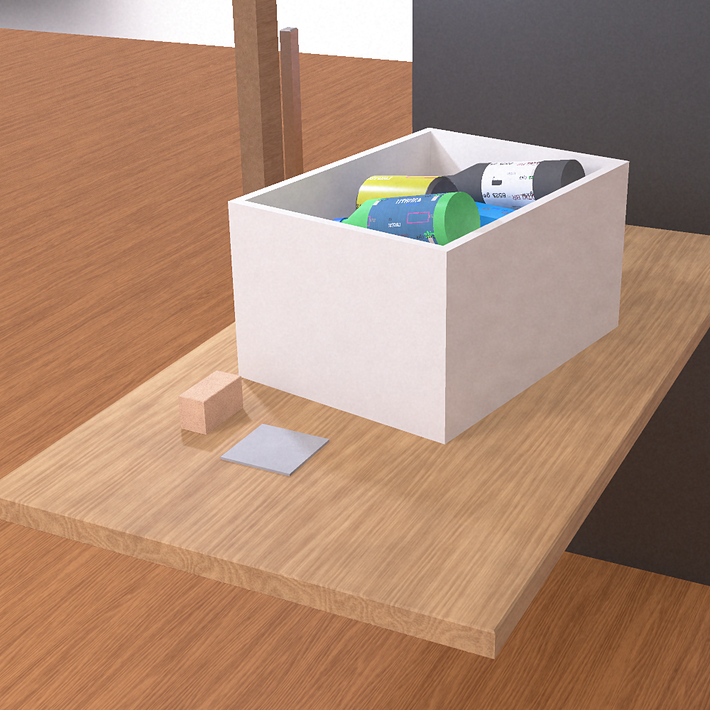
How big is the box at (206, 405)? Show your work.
True span ~ 8.4 cm
Edge pixels: (180, 423), (241, 382)
Span in pixels = sqrt((241 - 180)**2 + (423 - 382)**2) = 73 px
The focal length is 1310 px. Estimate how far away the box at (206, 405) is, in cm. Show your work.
Distance = focal length * true span / span in pixels = 1310 * 8.4 / 73 = 150.7 cm
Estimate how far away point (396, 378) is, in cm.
142.4
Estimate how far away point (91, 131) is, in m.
5.191
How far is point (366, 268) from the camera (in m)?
1.397
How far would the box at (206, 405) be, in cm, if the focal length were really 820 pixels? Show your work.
Distance = focal length * true span / span in pixels = 820 * 8.4 / 73 = 94.4 cm
